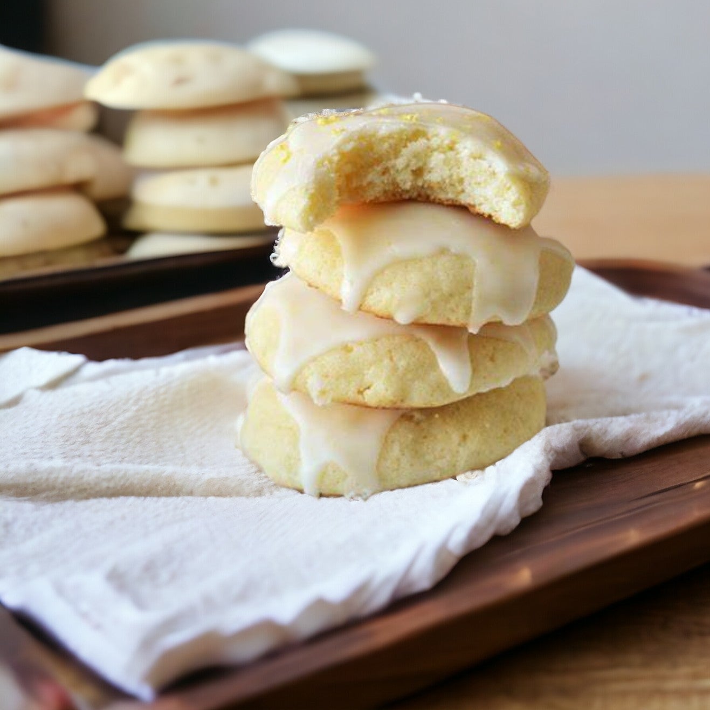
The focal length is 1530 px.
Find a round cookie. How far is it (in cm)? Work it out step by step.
Pixel: (385, 353)
Opposite edges: (248, 338), (556, 367)
Size in the image = sqrt((556 - 248)^2 + (367 - 338)^2) = 309 px
Actual size: about 6.5 cm
Depth = focal length * actual size / size in the image = 1530 * 6.5 / 309 = 32.2 cm
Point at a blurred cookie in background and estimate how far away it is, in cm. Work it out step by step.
Pixel: (184, 76)
Opposite edges: (88, 81), (287, 74)
Size in the image = sqrt((287 - 88)^2 + (81 - 74)^2) = 199 px
Actual size: about 6.9 cm
Depth = focal length * actual size / size in the image = 1530 * 6.9 / 199 = 53.1 cm
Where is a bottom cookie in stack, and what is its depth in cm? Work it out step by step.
Pixel: (385, 394)
Opposite edges: (253, 394), (544, 396)
Size in the image = sqrt((544 - 253)^2 + (396 - 394)^2) = 291 px
Actual size: about 6.2 cm
Depth = focal length * actual size / size in the image = 1530 * 6.2 / 291 = 32.6 cm
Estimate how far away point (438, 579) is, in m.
0.273
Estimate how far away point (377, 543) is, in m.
0.284
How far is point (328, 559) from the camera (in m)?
0.280
